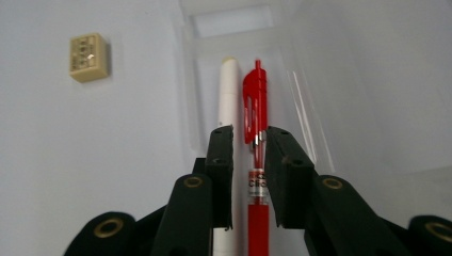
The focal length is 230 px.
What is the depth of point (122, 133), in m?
0.16
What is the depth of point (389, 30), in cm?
17.0
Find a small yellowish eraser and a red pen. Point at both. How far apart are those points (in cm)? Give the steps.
Small yellowish eraser: pixel (89, 68), depth ≈ 16.4 cm
Red pen: pixel (255, 82), depth ≈ 14.6 cm
Gap in the image plane ≈ 11.7 cm
Depth gap = 16.4 - 14.6 = 1.8 cm
Distance = √(gap in the image plane² + depth gap²) = √(11.7² + 1.8²) = 11.8 cm
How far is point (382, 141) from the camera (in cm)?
14.5
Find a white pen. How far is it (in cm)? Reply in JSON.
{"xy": [226, 237], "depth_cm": 10.4}
